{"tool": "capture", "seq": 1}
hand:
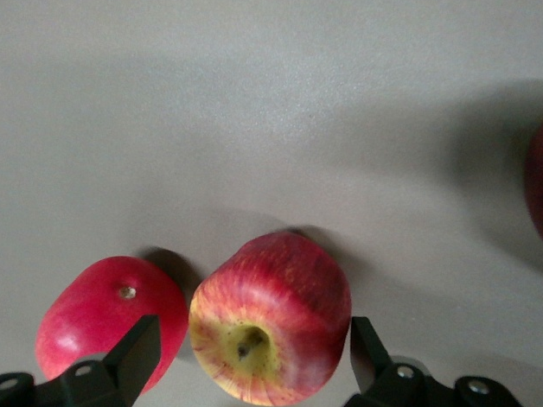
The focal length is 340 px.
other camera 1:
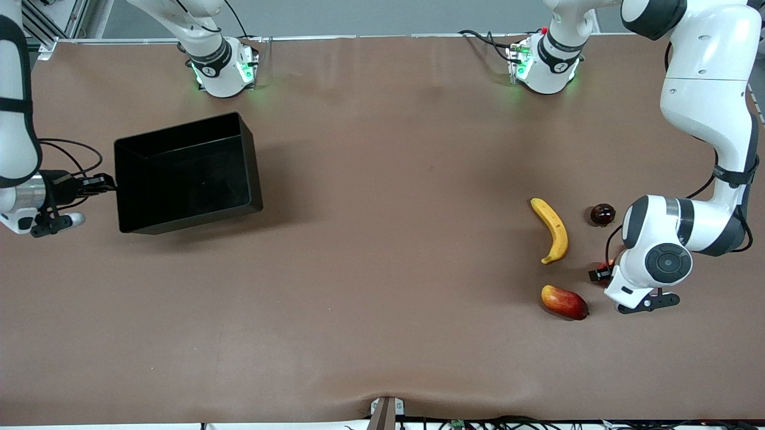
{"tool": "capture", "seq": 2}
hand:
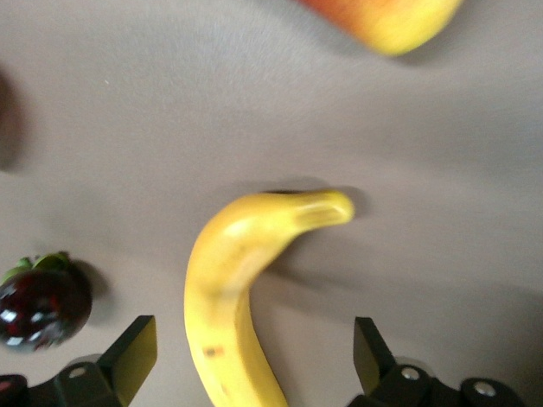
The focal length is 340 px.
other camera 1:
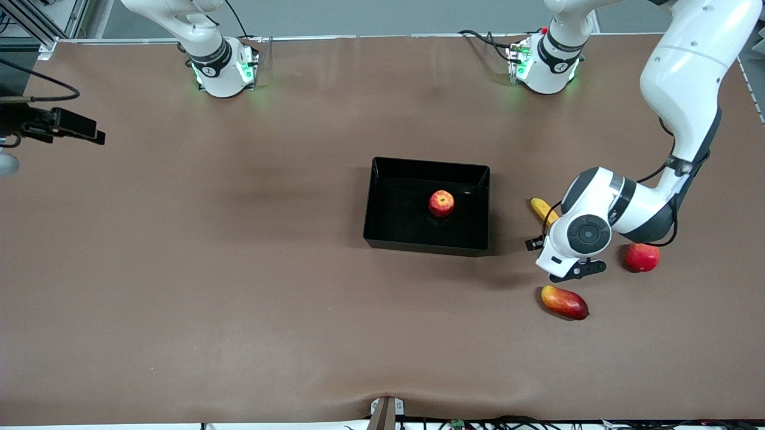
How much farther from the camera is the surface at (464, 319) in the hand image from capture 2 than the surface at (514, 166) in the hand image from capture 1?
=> 0.033 m.
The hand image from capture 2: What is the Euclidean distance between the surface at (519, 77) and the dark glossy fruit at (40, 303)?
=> Around 0.288 m.
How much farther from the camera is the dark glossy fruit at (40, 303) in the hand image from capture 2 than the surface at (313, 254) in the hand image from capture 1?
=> 0.066 m.
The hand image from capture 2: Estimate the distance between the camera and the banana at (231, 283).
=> Around 0.170 m.
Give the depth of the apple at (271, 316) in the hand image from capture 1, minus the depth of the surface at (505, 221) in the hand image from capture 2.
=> -0.026 m.
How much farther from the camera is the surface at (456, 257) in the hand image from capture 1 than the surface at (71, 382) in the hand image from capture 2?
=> 0.057 m.
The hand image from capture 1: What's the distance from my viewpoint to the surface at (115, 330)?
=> Around 0.165 m.
